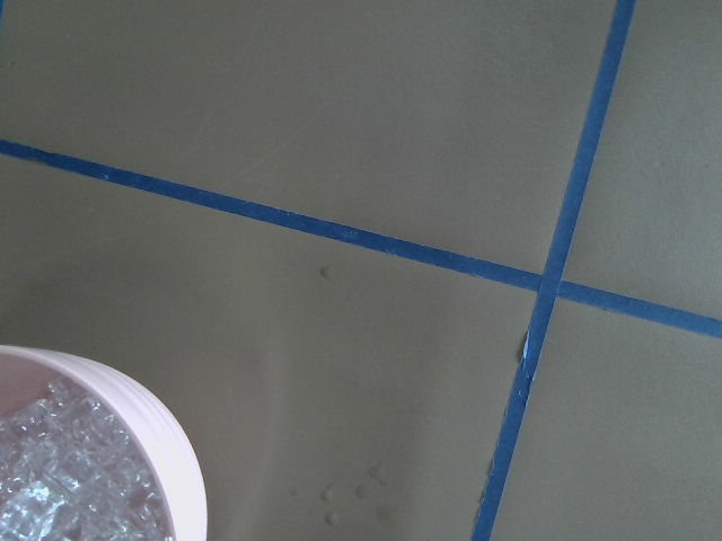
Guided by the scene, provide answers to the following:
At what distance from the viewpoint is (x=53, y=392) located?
0.30 metres

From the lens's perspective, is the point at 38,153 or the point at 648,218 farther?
the point at 38,153

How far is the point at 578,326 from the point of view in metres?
0.30

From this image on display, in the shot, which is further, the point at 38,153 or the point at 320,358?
the point at 38,153

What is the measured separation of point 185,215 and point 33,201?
0.365 feet

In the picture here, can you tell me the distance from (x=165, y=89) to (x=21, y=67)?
0.11 meters

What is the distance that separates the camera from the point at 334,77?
1.059ft

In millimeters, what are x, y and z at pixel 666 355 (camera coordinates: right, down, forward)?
(170, 49, 291)

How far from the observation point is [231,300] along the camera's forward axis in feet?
1.08

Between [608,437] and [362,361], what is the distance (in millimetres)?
146

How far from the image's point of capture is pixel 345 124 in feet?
1.05

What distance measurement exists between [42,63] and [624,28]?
0.37m

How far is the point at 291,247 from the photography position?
324 mm

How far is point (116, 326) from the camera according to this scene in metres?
0.34

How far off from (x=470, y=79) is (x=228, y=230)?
0.574ft

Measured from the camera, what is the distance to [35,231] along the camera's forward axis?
0.35m

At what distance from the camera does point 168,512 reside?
0.751ft

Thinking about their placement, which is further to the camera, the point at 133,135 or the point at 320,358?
the point at 133,135

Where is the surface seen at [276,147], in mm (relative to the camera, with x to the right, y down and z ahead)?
(-54, -76, 327)

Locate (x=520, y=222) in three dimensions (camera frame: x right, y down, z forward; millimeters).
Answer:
(92, -27, 304)

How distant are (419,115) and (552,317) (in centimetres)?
14.3
